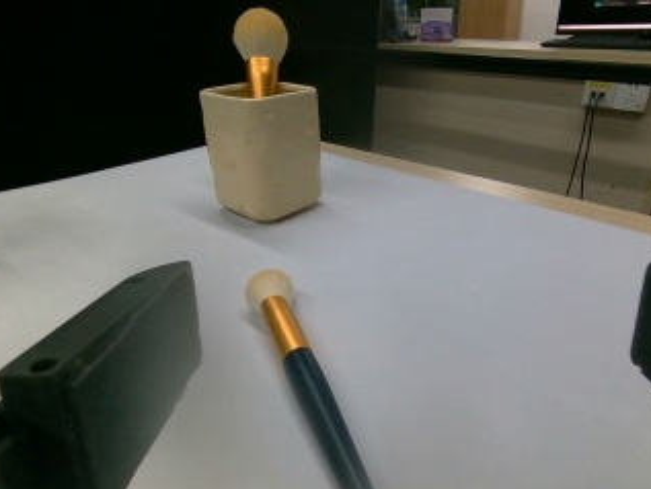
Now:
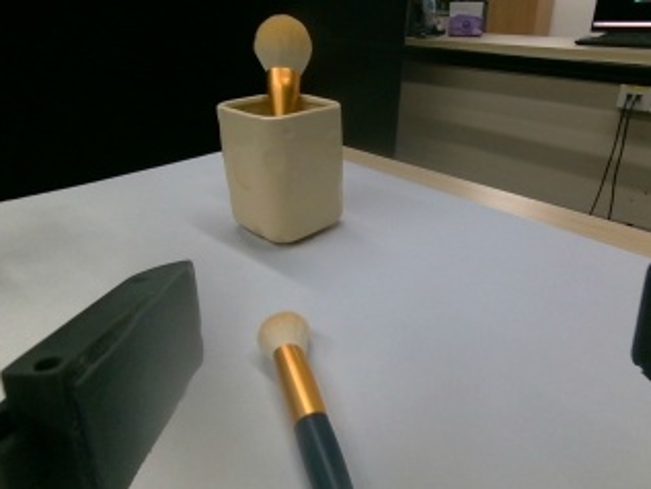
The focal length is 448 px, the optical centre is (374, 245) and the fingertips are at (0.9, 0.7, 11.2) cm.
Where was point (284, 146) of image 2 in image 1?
[264, 126]
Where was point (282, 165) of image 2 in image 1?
[263, 144]
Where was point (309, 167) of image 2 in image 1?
[288, 147]
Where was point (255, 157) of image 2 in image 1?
[237, 137]
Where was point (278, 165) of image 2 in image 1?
[259, 144]
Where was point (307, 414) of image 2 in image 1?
[293, 349]
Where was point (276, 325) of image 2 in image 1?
[262, 281]
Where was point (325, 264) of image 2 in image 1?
[308, 238]
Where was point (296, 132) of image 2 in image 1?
[276, 112]
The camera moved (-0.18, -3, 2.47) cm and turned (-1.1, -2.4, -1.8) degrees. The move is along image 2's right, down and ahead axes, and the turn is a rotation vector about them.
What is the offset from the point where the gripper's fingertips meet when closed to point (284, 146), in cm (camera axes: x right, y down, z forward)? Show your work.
In image 1: (264, 126)
Lens distortion: small
With the camera's turn undone = (264, 126) rotated by (1.1, 2.4, 1.8) degrees = (287, 115)
Parallax in y = 115 - 146 = -31 px
Pixels from centre = 115 - 245 = -130 px
Depth = (focal length * move down - pixels from centre * move ahead) / parallax = (448 * (-3) - (-130) * 2.47) / (-31) = (-1344 - (-321.1)) / (-31) = -1022.9 / (-31) = 33.0 cm
Right of the camera = (x - centre x) * depth / focal length = (284 - 374) * 33.0 / 448 = -6.6 cm
Down from the camera = (y - centre y) * depth / focal length = (146 - 245) * 33.0 / 448 = -7.3 cm
From the fingertips = (right, down, depth) - fingertips = (-6.6, -7.3, 33.0) - (0.9, 0.7, 11.2) = (-7.5, -8.0, 21.8) cm
If I closed now, would that point be between the fingertips? no
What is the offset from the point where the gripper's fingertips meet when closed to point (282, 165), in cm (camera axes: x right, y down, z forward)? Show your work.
In image 1: (263, 144)
Lens distortion: small
With the camera's turn undone = (263, 144) rotated by (1.1, 2.4, 1.8) degrees = (286, 133)
Parallax in y = 133 - 165 = -32 px
Pixels from centre = 133 - 245 = -112 px
Depth = (focal length * move down - pixels from centre * move ahead) / parallax = (448 * (-3) - (-112) * 2.47) / (-32) = (-1344 - (-276.64)) / (-32) = -1067.36 / (-32) = 33.4 cm
Right of the camera = (x - centre x) * depth / focal length = (282 - 374) * 33.4 / 448 = -6.9 cm
Down from the camera = (y - centre y) * depth / focal length = (165 - 245) * 33.4 / 448 = -6.0 cm
From the fingertips = (right, down, depth) - fingertips = (-6.9, -6.0, 33.4) - (0.9, 0.7, 11.2) = (-7.8, -6.7, 22.2) cm
If I closed now, would that point be between the fingertips? no
